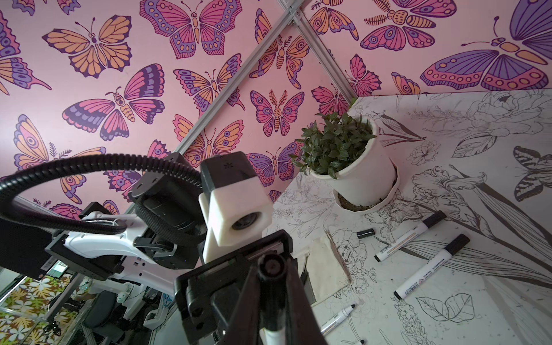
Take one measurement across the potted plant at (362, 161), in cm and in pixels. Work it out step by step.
True size ~ 22.2 cm
Edge pixels: (308, 127), (394, 182)
Size in the image = sqrt((394 - 308)**2 + (182 - 127)**2) = 102 px
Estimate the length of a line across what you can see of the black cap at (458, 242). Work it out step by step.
True size ~ 3.5 cm
Edge pixels: (448, 251), (466, 236)
Size in the image = sqrt((466 - 448)**2 + (251 - 236)**2) = 23 px
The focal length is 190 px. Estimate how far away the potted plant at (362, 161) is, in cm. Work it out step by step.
Distance = focal length * true size / size in the image = 190 * 22.2 / 102 = 41.4 cm
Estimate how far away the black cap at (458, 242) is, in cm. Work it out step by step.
Distance = focal length * true size / size in the image = 190 * 3.5 / 23 = 28.9 cm
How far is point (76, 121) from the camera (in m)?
0.597
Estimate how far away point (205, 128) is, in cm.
69.7
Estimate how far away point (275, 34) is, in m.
0.655
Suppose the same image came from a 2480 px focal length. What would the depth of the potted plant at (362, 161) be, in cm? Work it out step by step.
Distance = focal length * true size / size in the image = 2480 * 22.2 / 102 = 539.8 cm
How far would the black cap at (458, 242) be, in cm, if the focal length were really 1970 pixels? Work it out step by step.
Distance = focal length * true size / size in the image = 1970 * 3.5 / 23 = 299.8 cm
